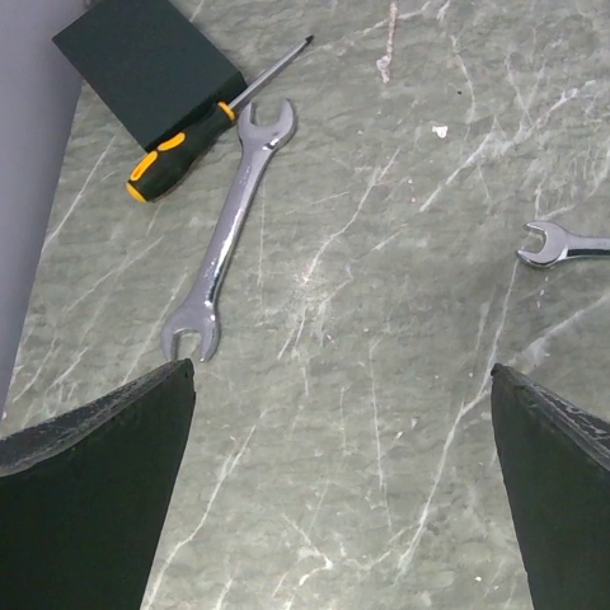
In which direction, leftward or rightward from the camera, would a sideways sweep of the yellow-handled screwdriver @ 164,165 bring it into contact with the spanner @ 264,139? rightward
Which word, left or right, makes 'the spanner @ 264,139 is not to the ___ of the gripper' false from the camera's view? left
Which side of the yellow-handled screwdriver @ 164,165 would you tap to send it toward the middle of the picture, right or left? left
